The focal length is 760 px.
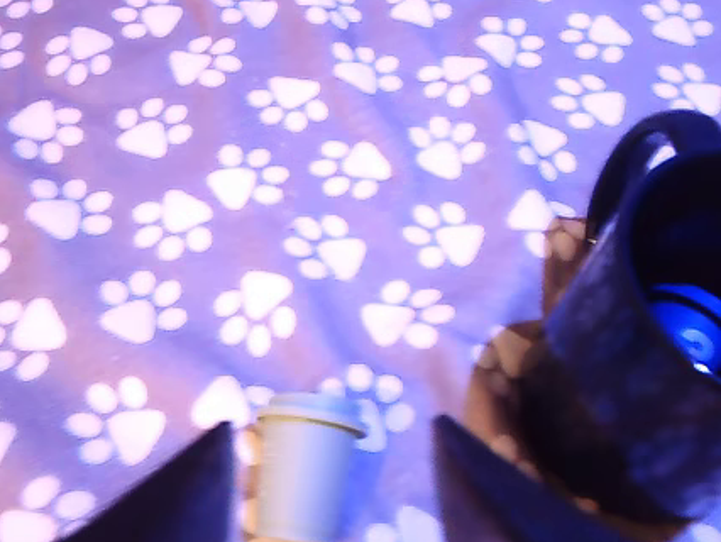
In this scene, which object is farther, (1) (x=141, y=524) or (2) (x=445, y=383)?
(2) (x=445, y=383)

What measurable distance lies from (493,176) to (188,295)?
0.135 meters

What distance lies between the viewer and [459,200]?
320 millimetres

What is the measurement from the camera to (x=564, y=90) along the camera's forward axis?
1.173ft

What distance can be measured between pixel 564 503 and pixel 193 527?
47 mm

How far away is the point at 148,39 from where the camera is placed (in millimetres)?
349

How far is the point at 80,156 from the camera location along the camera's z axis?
12.28 inches

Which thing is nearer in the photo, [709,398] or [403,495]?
[709,398]

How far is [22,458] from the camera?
0.247 metres

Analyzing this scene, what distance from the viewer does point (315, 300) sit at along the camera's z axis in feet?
0.946

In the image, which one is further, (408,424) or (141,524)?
(408,424)

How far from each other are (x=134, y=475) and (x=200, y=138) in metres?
0.145

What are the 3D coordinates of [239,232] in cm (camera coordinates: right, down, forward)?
(-4.8, -1.5, 30.1)

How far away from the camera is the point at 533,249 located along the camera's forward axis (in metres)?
0.303

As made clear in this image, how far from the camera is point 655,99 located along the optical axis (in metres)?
0.359

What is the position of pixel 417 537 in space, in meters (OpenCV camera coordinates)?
(0.018, 0.086, 0.250)

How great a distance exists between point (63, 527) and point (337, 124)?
19.4 cm
